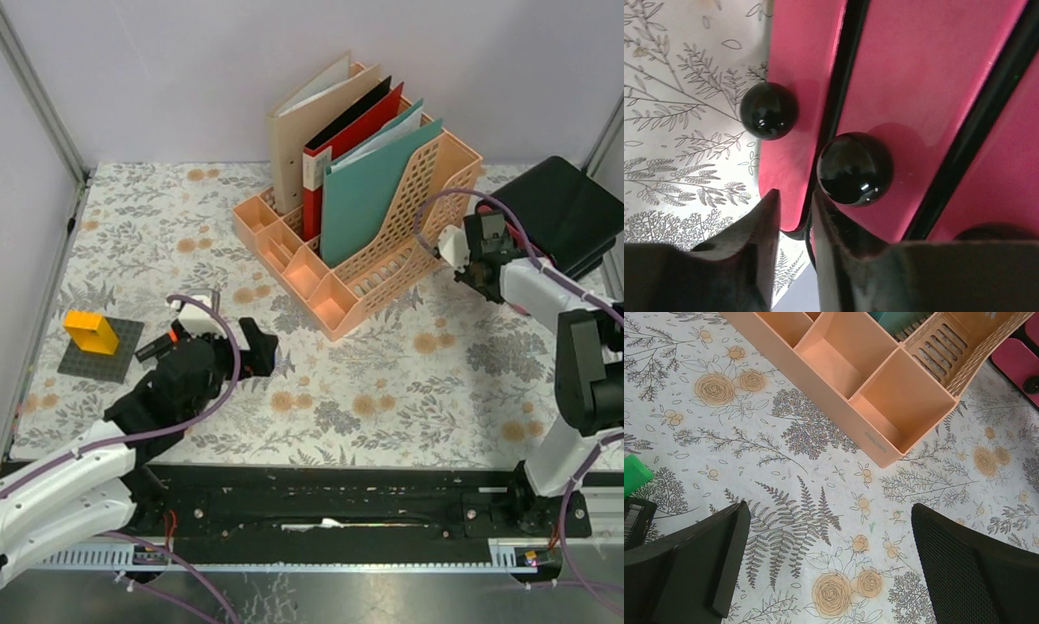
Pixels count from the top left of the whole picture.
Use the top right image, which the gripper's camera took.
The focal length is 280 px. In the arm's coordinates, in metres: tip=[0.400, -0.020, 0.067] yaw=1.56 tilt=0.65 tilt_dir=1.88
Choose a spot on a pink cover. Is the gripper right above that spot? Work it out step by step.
Pink cover: pixel (922, 78)
Going straight down, the gripper lands at: (739, 137)
Error right in the picture ≈ 0.028 m
Error up in the picture ≈ 0.069 m
Picture right, in the arm's axes = (cos(yaw), sin(yaw)) = (cos(1.56), sin(1.56)) = (0.011, 1.000)
Picture up, in the arm's axes = (-sin(yaw), cos(yaw)) = (-1.000, 0.011)
Move = error right × picture right + error up × picture up = 0.028 × (0.011, 1.000) + 0.069 × (-1.000, 0.011) = (-0.069, 0.029) m
Target = tip + move = (0.400, -0.020) + (-0.069, 0.029) = (0.331, 0.009) m
Distance to move = √((-0.069)² + 0.029²) = 0.075 m
Lined up (within 0.02 m)? 0.075 ≥ 0.02, so no
